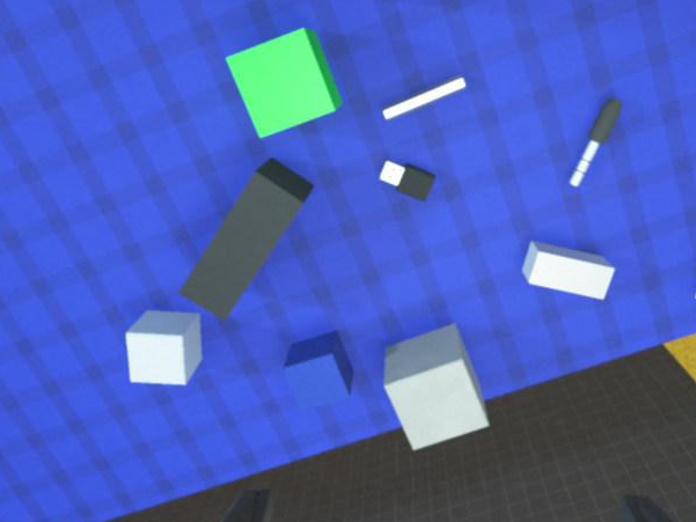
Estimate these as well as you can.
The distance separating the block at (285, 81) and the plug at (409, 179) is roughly 9.7 centimeters.
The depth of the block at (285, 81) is 32.5 centimeters.
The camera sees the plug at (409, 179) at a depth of 37.2 centimeters.
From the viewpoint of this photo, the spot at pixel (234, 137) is 38.3 centimeters away.
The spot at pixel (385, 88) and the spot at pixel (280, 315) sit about 16.9 centimeters from each other.
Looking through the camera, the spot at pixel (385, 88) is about 36.4 centimeters away.
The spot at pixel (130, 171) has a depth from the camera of 39.6 centimeters.
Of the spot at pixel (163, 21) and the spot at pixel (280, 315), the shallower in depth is the spot at pixel (163, 21).
